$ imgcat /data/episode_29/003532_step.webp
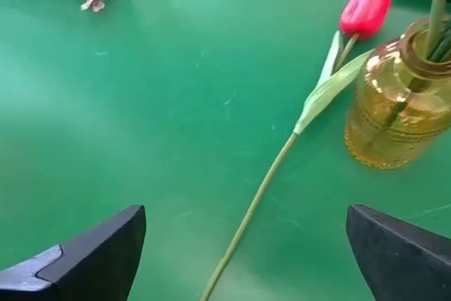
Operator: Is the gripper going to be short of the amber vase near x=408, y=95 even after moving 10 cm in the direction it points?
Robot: No.
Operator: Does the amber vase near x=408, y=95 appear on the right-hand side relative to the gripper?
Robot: Yes.
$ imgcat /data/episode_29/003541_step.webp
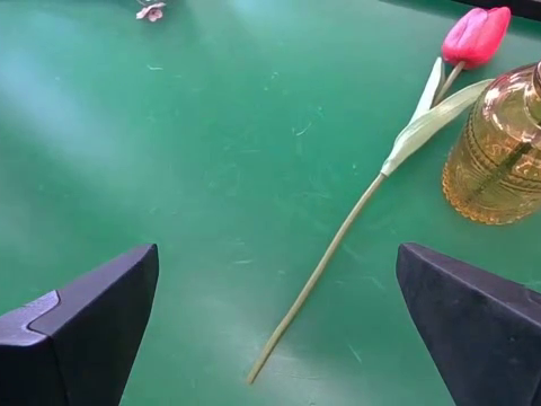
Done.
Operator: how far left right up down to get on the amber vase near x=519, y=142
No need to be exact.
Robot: 12 cm right and 2 cm up.
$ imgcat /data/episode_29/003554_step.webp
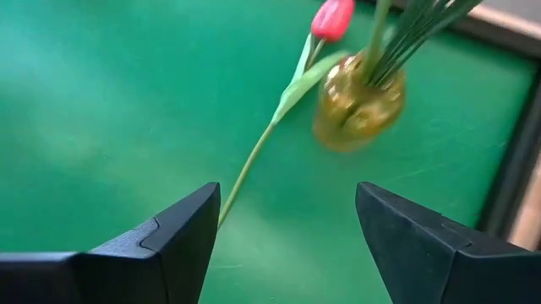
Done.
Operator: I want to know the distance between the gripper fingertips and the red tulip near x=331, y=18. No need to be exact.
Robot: 23 cm.
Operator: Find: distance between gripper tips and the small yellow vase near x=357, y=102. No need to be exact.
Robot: 11 cm.
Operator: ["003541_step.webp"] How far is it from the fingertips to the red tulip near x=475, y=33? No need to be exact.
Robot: 26 cm.
